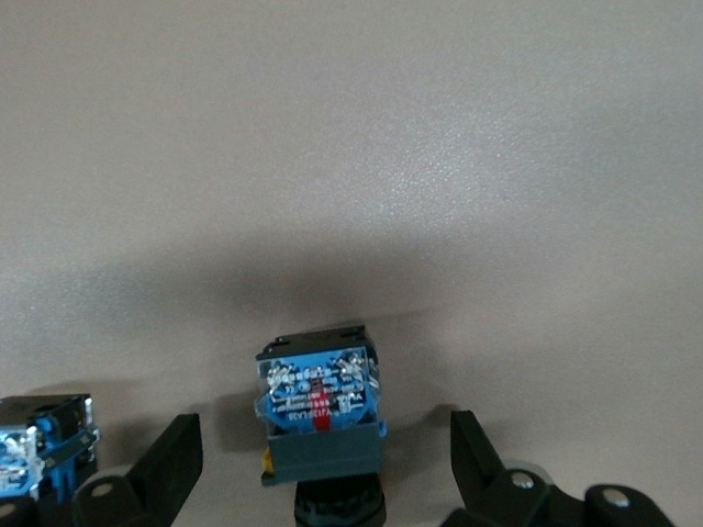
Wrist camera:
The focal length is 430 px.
Does the gap between the lens and the point at 582,507 exceed 5.8 cm?
=> yep
does the point at 521,296 sit further than 6 cm away from the lens
=> yep
In this picture, how far from the camera is the point at 687,391?
=> 14.9 cm
Camera distance of the point at 560,107?
=> 14.3 cm
Report the point-to-point distance between the point at 255,344 and the point at 560,107.
=> 13.4 cm
Estimate the distance from the camera to the point at 255,344.
=> 15.2 cm
